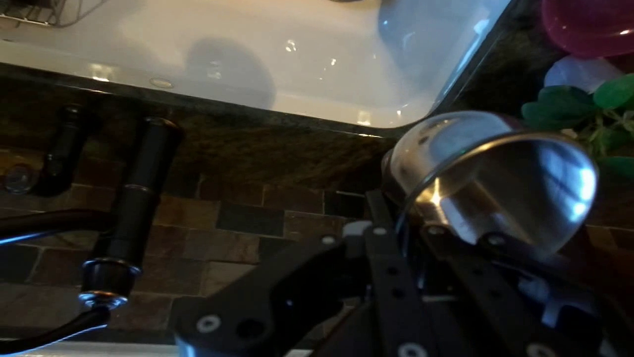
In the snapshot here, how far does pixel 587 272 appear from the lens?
0.105 m

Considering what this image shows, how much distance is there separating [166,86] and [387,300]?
0.469 meters

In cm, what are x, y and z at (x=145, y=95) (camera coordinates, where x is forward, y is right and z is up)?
(46.6, -22.4, 10.9)

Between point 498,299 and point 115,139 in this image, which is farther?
point 115,139

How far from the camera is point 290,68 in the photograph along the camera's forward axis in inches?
21.40

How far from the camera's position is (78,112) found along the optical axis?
0.476 meters

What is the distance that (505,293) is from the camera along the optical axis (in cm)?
8.9

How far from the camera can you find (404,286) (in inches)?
3.60

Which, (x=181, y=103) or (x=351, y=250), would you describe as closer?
(x=351, y=250)

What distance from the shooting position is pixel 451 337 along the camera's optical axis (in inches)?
3.25

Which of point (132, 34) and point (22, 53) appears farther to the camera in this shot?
point (132, 34)

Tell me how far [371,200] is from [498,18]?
33.0 cm

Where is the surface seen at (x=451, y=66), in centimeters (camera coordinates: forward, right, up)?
(44.5, 16.2, 13.9)

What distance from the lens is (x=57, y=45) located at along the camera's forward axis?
1.538 feet

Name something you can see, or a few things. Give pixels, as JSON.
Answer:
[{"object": "bowl", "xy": [510, 183]}]

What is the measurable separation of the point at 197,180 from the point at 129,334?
0.240 metres

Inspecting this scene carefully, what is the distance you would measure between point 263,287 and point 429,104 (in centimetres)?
44.3

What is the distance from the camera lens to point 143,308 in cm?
45.6
